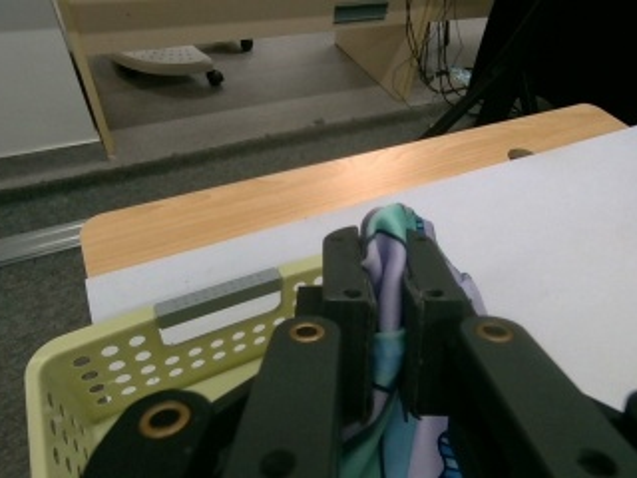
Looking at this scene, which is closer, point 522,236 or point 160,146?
point 522,236

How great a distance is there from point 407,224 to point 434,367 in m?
0.05

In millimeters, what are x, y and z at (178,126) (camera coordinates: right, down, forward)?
(-491, -394, 1528)

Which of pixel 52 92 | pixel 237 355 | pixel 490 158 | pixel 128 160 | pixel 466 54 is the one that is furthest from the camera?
pixel 466 54

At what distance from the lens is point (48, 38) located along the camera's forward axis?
108.5 centimetres

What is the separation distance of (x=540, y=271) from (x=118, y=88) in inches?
66.34

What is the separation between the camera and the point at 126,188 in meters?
1.31

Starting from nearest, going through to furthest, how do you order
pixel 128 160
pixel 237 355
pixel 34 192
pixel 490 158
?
pixel 237 355
pixel 490 158
pixel 34 192
pixel 128 160

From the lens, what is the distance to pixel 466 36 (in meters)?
2.14

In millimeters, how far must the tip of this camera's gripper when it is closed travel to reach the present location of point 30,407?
201

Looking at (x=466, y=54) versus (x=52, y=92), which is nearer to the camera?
(x=52, y=92)

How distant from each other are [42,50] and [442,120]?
1227 mm

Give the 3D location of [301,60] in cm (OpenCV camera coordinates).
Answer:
(-7.5, -80.7, 195.6)

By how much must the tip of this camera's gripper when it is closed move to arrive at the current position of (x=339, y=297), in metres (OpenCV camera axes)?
(-0.009, 0.003, -0.032)

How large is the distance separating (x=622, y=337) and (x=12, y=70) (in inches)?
53.39

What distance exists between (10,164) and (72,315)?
548mm

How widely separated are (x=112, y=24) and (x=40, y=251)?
627 millimetres

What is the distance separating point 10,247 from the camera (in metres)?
1.12

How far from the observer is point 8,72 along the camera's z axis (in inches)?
42.89

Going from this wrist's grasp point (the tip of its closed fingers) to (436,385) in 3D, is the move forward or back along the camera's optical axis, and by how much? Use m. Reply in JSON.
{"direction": "back", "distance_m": 0.033}

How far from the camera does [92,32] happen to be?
114.9 centimetres

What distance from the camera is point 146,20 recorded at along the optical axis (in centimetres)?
119.3

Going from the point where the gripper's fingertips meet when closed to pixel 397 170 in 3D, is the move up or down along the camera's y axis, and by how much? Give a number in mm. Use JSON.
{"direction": "up", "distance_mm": 93}

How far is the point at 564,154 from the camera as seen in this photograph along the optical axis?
0.56m

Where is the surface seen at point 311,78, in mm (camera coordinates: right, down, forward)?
(-29, -688, 1856)

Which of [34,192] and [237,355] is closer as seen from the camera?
[237,355]

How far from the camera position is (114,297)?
0.35m
